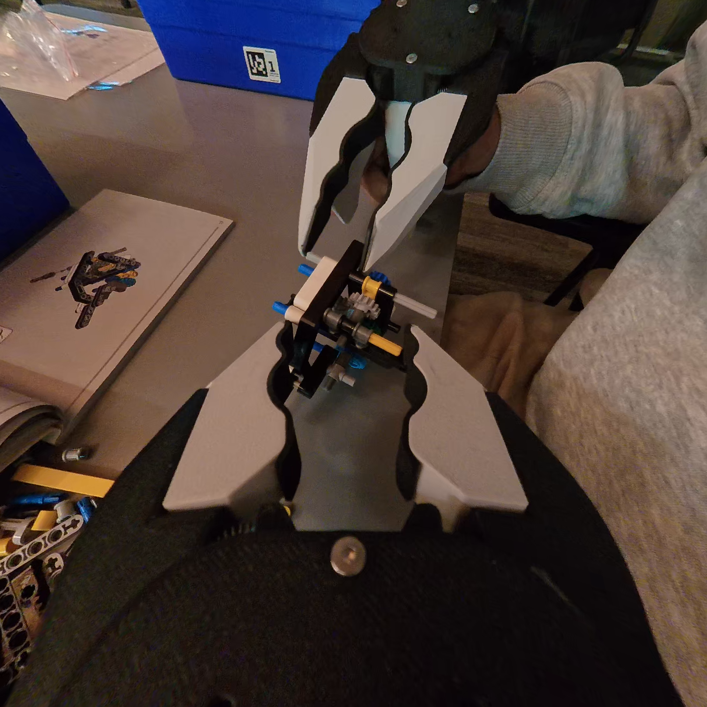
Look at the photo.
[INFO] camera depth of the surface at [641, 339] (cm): 15.9
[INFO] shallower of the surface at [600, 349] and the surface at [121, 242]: surface at [600, 349]
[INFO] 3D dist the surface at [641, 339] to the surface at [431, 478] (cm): 16.9
